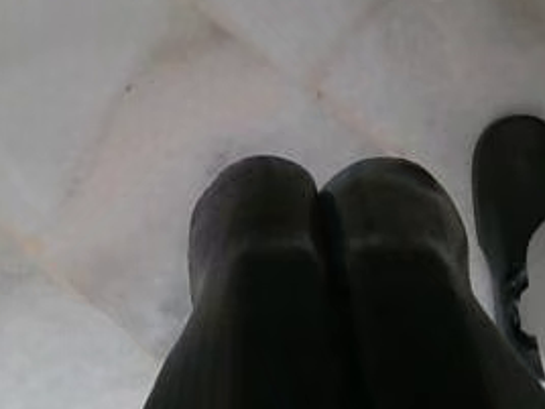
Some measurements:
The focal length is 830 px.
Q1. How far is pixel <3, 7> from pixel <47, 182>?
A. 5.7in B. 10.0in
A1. A. 5.7in

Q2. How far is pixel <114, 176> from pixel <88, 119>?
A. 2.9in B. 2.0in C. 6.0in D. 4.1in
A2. B. 2.0in

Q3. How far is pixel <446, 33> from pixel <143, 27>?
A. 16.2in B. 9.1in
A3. B. 9.1in

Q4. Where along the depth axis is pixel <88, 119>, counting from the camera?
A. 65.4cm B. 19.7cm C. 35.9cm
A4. A. 65.4cm

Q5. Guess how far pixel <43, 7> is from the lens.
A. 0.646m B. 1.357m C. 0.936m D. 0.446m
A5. A. 0.646m

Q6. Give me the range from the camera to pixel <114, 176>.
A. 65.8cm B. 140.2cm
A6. A. 65.8cm

